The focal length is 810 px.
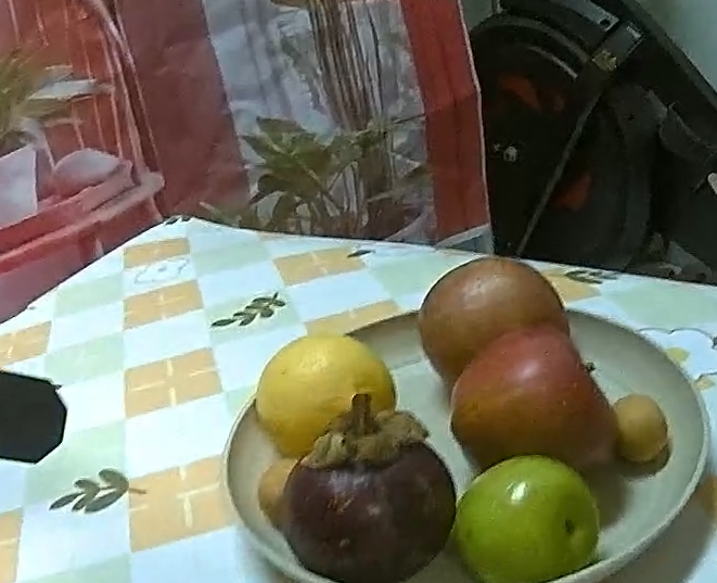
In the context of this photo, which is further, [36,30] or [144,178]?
[144,178]

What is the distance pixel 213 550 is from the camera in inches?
12.16

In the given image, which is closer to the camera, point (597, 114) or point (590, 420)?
point (590, 420)

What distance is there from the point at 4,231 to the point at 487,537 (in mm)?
821

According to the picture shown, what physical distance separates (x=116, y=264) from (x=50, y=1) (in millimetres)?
428

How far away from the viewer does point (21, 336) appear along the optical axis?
1.766 ft

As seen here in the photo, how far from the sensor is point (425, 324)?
0.35 m

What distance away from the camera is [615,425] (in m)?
0.28

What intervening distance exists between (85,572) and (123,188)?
730mm

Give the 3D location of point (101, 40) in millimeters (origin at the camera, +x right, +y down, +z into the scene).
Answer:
(-301, -307, 905)

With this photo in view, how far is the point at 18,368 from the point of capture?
492 millimetres

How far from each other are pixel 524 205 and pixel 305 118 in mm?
427

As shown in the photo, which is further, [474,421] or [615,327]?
[615,327]

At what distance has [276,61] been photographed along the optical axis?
1033mm

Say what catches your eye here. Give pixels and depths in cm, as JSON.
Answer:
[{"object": "plate", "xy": [670, 509], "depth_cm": 25.4}, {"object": "green apple", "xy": [526, 520], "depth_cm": 23.9}, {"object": "mangosteen", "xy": [370, 501], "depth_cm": 24.6}]

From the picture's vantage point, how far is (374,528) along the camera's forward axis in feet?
0.80

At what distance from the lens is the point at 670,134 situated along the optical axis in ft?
2.69

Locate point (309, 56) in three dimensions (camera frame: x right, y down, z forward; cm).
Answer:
(-6.3, -31.5, 105.2)
